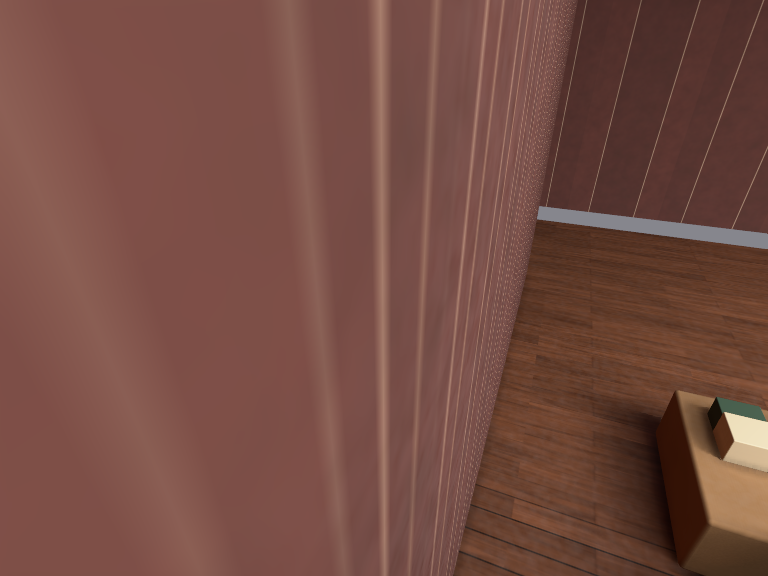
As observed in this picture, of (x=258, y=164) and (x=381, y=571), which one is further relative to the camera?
(x=381, y=571)

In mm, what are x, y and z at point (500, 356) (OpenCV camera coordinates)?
(587, 345, 2168)

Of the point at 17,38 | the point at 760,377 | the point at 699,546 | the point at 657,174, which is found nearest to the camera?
the point at 17,38

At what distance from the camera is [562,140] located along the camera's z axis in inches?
208.09

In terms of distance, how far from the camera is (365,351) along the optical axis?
0.902ft

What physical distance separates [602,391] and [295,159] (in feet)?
10.153

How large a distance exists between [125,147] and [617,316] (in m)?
3.968

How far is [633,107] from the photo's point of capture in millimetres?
4858

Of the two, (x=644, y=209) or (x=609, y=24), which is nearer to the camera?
(x=609, y=24)

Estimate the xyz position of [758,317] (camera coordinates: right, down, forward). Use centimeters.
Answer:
(305.1, 24.0, 350.8)

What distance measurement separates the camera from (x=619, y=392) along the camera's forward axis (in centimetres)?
278.9

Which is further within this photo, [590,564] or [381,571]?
[590,564]

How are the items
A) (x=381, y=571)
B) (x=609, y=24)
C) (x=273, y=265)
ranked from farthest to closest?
(x=609, y=24)
(x=381, y=571)
(x=273, y=265)

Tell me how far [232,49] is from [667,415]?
9.346 feet

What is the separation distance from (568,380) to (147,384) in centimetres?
311.8

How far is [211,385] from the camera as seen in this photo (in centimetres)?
14.1

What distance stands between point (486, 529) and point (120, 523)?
2.259 meters

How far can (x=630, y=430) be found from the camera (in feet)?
8.279

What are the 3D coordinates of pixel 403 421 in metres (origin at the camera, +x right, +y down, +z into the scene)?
(0.019, 0.128, 0.413)

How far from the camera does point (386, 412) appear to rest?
0.350 m

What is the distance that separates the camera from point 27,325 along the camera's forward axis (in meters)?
0.086

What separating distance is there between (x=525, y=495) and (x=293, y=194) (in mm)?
2402

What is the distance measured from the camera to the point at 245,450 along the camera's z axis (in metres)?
0.167
